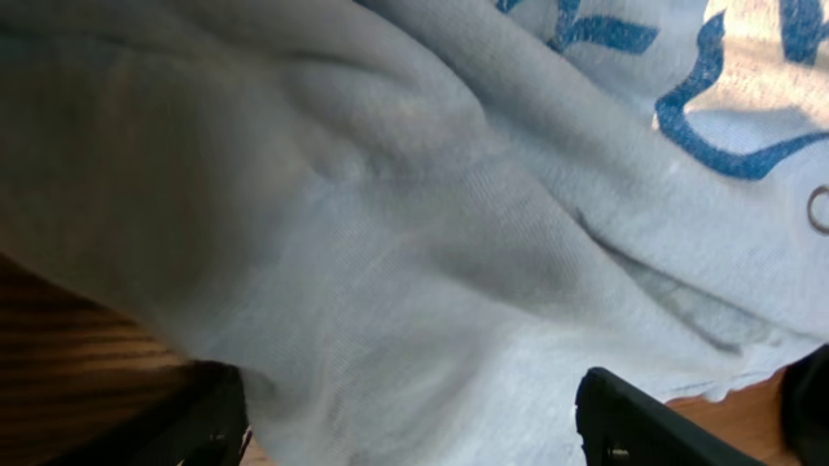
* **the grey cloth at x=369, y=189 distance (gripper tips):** 1.7 inches
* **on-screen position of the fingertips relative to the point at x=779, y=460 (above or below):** above
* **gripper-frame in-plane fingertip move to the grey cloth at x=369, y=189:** 0.4 inches left; 1.6 inches up
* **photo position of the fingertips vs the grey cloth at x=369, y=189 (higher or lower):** lower
